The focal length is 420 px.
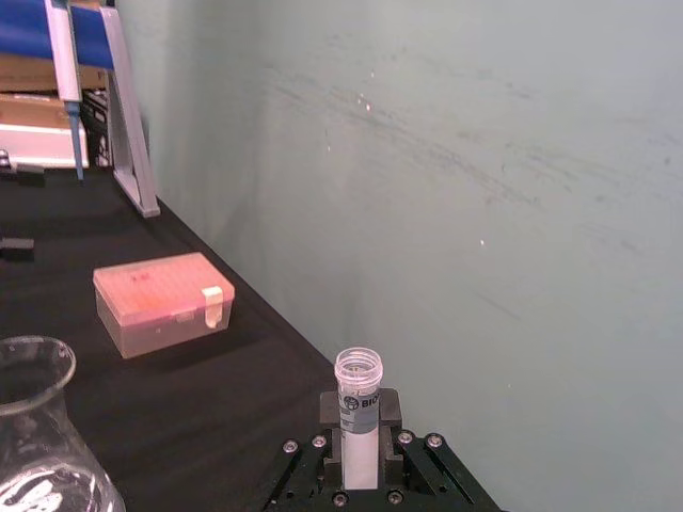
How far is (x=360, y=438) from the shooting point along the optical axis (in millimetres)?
147

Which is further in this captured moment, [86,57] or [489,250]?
[489,250]

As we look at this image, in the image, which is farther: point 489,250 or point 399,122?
point 399,122

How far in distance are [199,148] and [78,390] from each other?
1.031m

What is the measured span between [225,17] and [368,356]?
1130 mm

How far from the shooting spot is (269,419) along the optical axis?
0.374m

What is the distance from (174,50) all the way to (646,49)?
3.943ft

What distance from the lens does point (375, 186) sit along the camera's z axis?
0.808m

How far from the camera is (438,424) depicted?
0.822 m

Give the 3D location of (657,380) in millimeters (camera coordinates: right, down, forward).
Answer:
(410, 160, 538)

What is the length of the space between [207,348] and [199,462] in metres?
0.127

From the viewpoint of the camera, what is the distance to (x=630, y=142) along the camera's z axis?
0.509m

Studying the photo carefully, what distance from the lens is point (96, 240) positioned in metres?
0.549

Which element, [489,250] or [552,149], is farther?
[489,250]

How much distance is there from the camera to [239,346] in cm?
44.5

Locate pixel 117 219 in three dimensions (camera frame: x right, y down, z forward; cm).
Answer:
(-32.2, -5.4, 60.5)

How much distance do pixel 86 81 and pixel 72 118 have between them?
1.193 meters

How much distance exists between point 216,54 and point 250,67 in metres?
0.158

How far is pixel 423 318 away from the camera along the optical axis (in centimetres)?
79.4

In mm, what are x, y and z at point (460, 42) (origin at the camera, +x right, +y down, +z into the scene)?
(184, -329, 639)

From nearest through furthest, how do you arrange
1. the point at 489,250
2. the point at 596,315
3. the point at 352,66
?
the point at 596,315
the point at 489,250
the point at 352,66

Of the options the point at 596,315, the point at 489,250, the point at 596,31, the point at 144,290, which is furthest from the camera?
the point at 489,250

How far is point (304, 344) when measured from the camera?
0.474 meters
